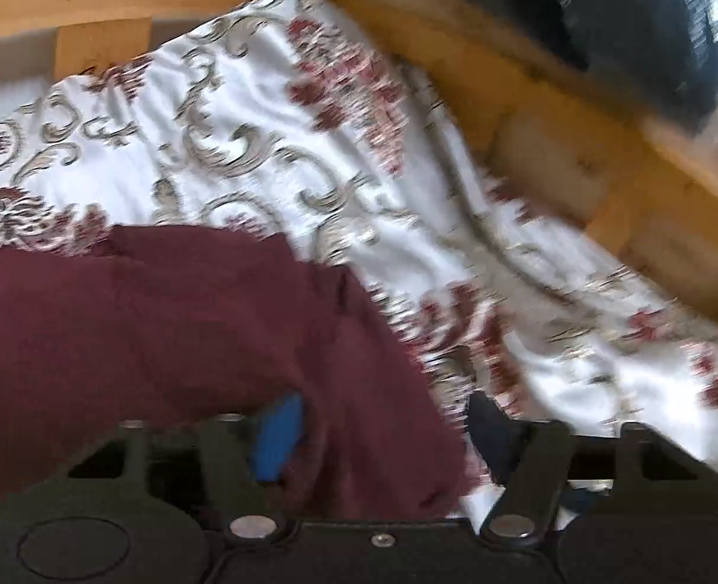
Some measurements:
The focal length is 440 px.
Judging by eye, the point at x=642, y=243 is 39.2 centimeters from the camera.
Judging by eye, the point at x=588, y=395 is 26.5 centimeters from the camera.
Judging by eye, the point at x=215, y=134 is 36.2 centimeters from the camera.
Judging by eye, the point at x=397, y=432 is 24.8 centimeters from the camera.
Judging by eye, the point at x=476, y=139 is 47.9 centimeters from the camera.
